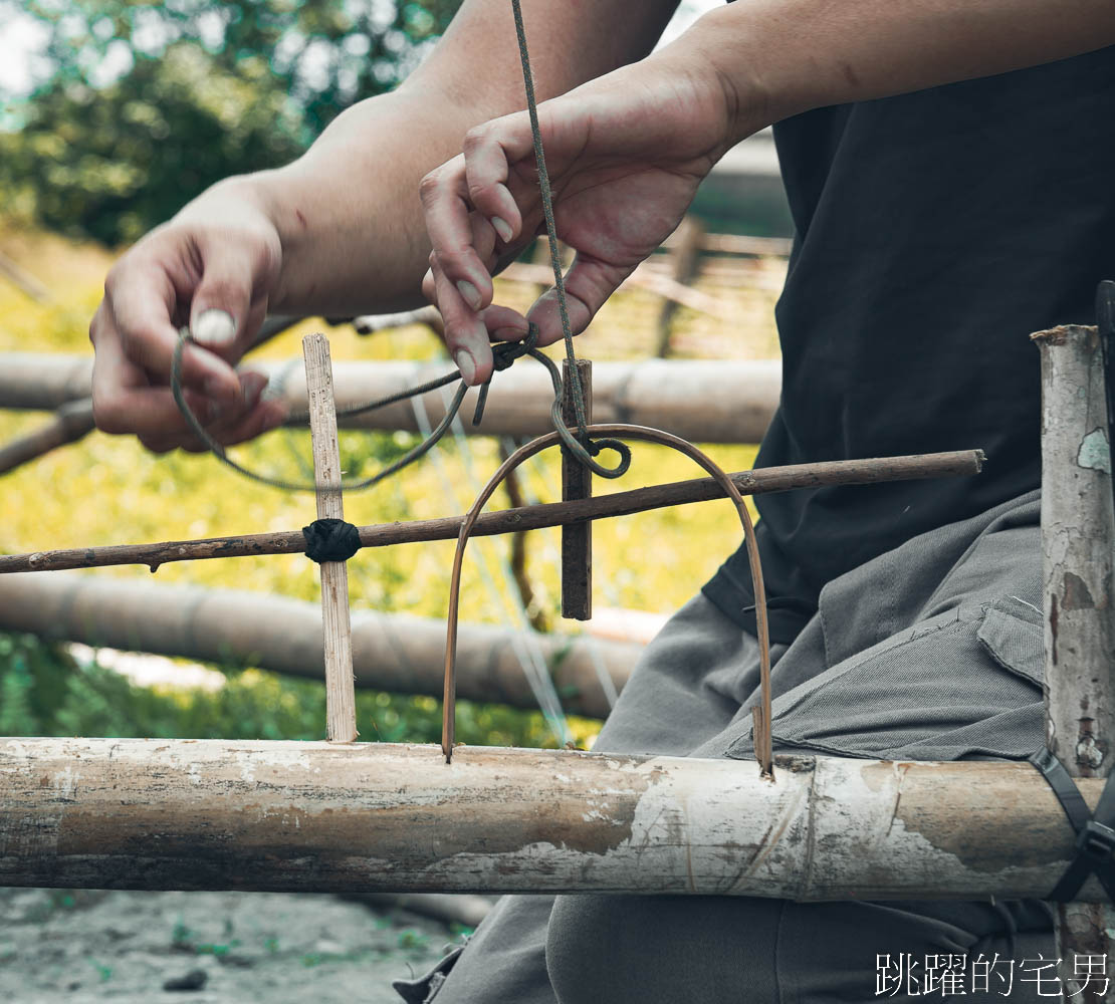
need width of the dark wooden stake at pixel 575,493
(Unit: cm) 1.3 centimetres
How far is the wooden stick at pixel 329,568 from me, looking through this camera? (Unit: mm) 861 millimetres
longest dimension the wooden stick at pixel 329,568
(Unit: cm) 19.1 centimetres
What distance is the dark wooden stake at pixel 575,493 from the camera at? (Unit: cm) 85.2 centimetres
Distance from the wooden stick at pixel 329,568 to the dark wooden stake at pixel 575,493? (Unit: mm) 121 millimetres
